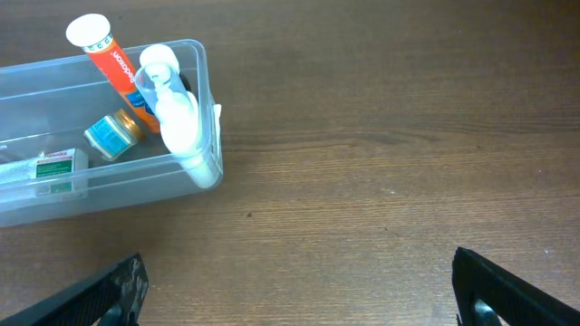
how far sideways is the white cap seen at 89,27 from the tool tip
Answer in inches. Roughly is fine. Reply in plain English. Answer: 7 in to the left.
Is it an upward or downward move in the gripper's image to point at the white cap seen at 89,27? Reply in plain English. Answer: Up, as the camera sees it.
